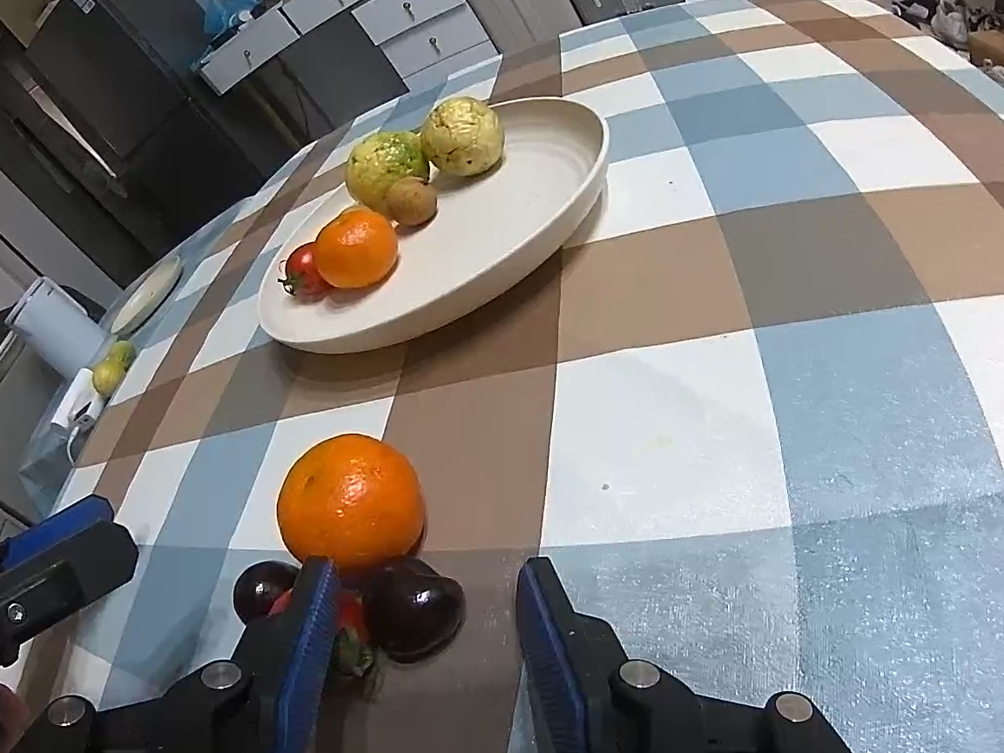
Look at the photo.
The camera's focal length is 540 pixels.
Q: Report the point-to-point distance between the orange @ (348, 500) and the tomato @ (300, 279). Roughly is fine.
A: 17 cm
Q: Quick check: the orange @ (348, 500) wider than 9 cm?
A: no
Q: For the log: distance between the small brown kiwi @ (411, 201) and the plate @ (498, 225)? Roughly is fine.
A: 5 cm
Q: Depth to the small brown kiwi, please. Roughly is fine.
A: 26 cm
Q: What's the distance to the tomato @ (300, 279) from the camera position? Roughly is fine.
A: 27 cm
